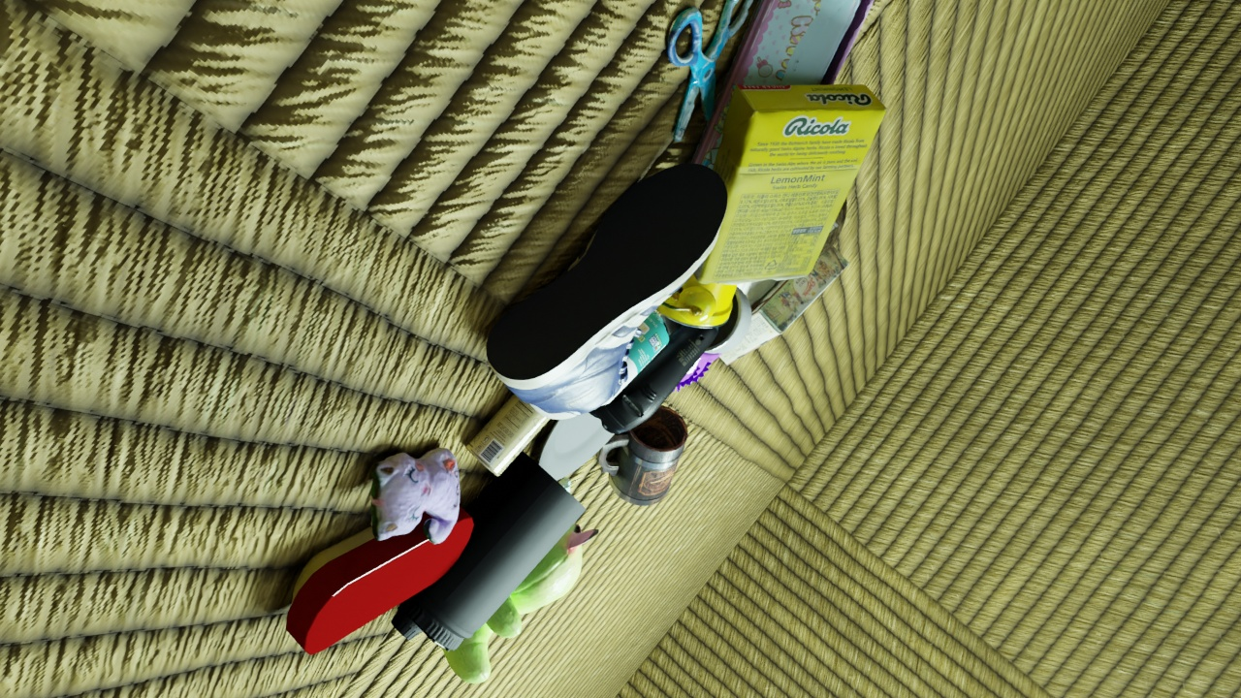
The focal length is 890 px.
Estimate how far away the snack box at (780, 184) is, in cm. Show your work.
Edge pixels: (787, 85), (787, 280)
Physical size ≈ 16.2 cm
Apparent size = 280 − 85 = 195 px
Depth = focal length × physical size / apparent size = 890 × 16.2 / 195 = 73.9 cm
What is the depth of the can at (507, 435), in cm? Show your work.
Edge pixels: (532, 406), (481, 463)
Physical size ≈ 6.6 cm
Apparent size = √((532 − 481)² + (463 − 406)²) = 76 px
Depth = focal length × physical size / apparent size = 890 × 6.6 / 76 = 77.3 cm
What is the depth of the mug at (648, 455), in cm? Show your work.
Edge pixels: (603, 472), (684, 420)
Physical size ≈ 11.7 cm
Apparent size = √((684 − 603)² + (472 − 420)²) = 96 px
Depth = focal length × physical size / apparent size = 890 × 11.7 / 96 = 108.5 cm
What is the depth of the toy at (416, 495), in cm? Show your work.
Edge pixels: (438, 447), (437, 544)
Physical size ≈ 7.5 cm
Apparent size = √((438 − 437)² + (544 − 447)²) = 97 px
Depth = focal length × physical size / apparent size = 890 × 7.5 / 97 = 68.8 cm
